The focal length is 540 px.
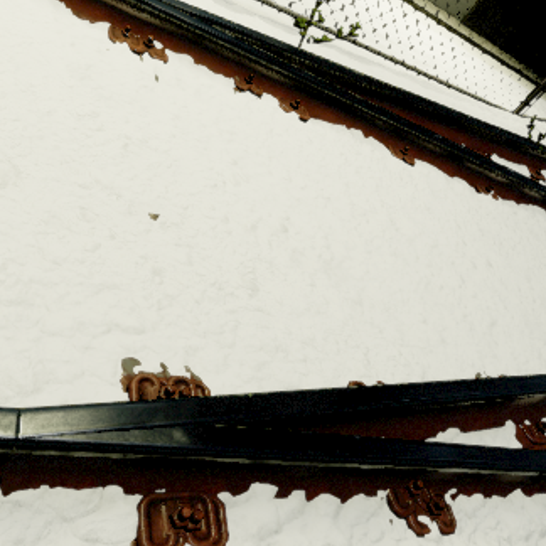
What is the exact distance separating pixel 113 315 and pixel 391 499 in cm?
94

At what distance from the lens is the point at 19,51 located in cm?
206

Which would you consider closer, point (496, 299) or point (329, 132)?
point (496, 299)

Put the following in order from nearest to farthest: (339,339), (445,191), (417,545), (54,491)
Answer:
(54,491)
(417,545)
(339,339)
(445,191)

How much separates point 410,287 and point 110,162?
52.7 inches

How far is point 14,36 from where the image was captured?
208 cm

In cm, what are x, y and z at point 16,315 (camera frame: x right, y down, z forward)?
(-64, 11, 137)

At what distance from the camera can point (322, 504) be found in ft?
4.67

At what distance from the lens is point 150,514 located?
3.90ft

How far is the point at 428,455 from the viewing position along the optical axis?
1504 mm

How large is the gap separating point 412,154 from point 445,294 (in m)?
1.18

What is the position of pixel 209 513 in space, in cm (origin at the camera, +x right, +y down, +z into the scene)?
(-14, 55, 125)

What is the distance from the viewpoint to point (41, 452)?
1.03m

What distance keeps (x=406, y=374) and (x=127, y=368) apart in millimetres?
1011

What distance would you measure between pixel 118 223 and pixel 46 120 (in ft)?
1.51

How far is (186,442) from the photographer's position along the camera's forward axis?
1.17 m

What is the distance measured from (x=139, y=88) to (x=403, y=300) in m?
1.43

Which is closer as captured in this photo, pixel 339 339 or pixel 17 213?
pixel 17 213

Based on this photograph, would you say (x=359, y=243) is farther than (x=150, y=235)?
Yes

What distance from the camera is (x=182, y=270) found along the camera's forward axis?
5.76ft

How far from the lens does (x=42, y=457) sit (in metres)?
1.11

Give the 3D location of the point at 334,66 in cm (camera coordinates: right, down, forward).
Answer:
(36, -119, 310)

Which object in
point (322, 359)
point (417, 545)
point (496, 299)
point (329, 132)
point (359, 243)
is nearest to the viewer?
point (417, 545)
